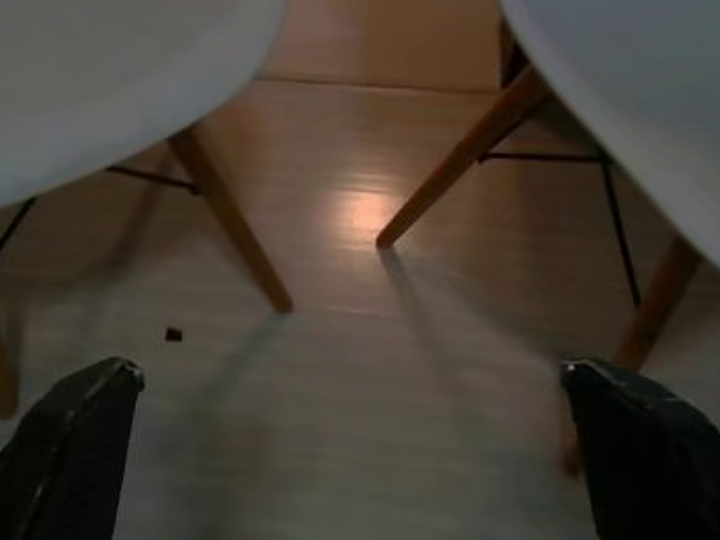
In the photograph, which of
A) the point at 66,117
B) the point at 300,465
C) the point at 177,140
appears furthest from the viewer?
the point at 300,465

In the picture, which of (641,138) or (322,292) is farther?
(322,292)

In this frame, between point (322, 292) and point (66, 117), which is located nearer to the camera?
point (66, 117)

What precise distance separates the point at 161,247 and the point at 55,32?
1.429 feet

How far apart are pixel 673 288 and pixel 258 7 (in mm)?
414

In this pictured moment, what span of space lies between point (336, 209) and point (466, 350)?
0.257 m

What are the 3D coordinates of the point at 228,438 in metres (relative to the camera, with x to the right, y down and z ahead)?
(-0.150, 0.192, 0.803)

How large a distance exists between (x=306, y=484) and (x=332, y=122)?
524mm

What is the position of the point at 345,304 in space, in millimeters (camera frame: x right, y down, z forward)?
(-20, 43, 893)

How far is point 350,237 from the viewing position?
3.105 feet

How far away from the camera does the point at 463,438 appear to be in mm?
825

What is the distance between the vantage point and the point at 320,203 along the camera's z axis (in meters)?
0.972

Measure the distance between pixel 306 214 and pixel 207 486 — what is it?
1.232 ft

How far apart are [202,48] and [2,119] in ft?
0.456

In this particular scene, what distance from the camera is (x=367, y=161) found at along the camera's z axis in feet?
3.340

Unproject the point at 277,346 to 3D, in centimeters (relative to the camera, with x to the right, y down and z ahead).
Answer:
(-9.9, 9.2, 85.9)

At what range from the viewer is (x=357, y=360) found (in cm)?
85.8

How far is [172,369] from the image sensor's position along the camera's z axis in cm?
83.2

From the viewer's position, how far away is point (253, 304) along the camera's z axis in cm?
88.3

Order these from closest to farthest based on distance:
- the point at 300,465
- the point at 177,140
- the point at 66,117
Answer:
the point at 66,117
the point at 177,140
the point at 300,465

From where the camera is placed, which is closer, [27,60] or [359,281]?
[27,60]

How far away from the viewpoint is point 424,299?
0.905 meters

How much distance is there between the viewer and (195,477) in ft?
2.566
